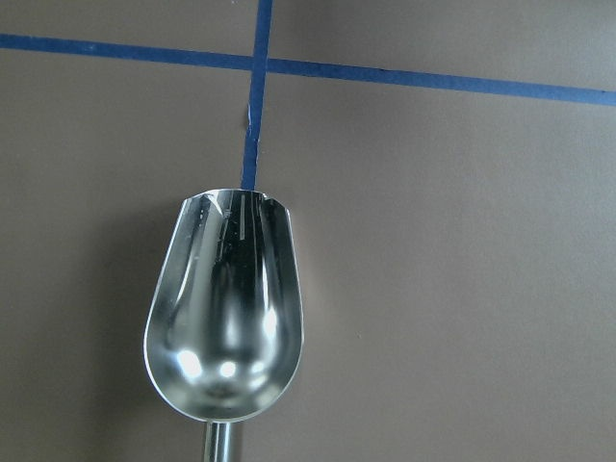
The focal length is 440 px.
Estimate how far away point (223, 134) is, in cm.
31.5
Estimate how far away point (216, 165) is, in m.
0.315
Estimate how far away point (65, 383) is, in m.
0.315
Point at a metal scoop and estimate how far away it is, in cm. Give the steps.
Location: (223, 342)
Endpoints: (203, 421), (259, 194)
Span in pixels = sqrt((259 - 203)**2 + (421 - 194)**2) = 234 px
Real span ~ 14.8 cm
Distance from the camera = focal length * real span / span in pixels = 440 * 14.8 / 234 = 27.8 cm
